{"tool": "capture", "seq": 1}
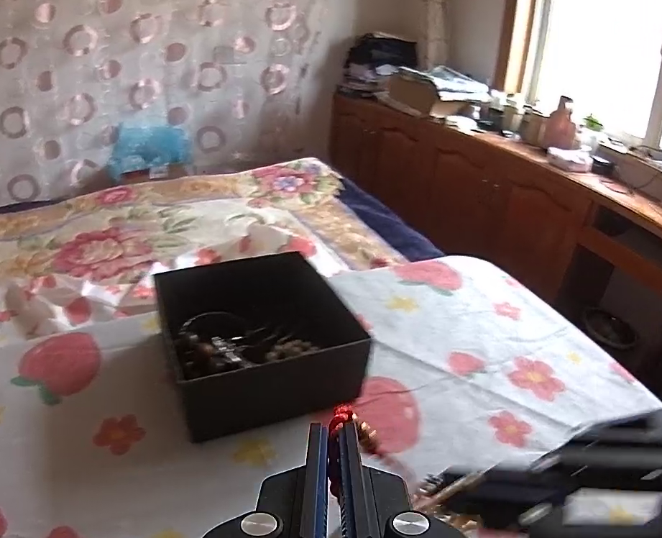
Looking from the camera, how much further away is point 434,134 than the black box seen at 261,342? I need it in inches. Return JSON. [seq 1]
{"value_in": 54.4}
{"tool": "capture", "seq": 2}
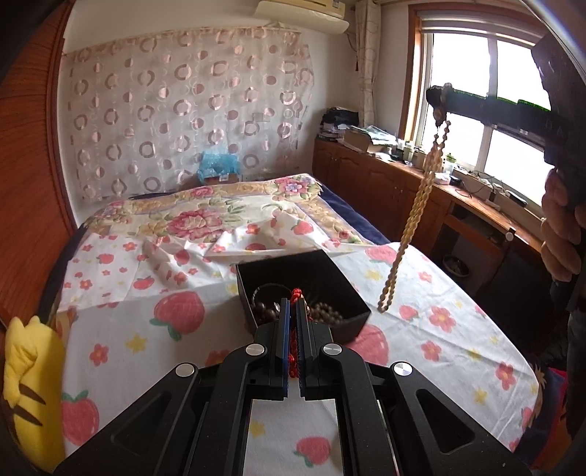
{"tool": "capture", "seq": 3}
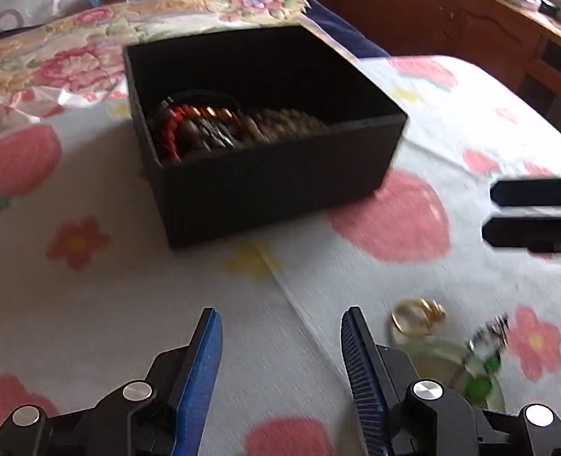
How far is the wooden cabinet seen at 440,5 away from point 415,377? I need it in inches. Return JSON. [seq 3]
{"value_in": 61.6}
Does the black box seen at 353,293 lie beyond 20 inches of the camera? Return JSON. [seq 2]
{"value": false}
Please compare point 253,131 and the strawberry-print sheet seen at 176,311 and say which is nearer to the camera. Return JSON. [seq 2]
{"value": "strawberry-print sheet seen at 176,311"}
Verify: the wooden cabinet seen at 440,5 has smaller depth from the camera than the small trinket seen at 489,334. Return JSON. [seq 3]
{"value": false}
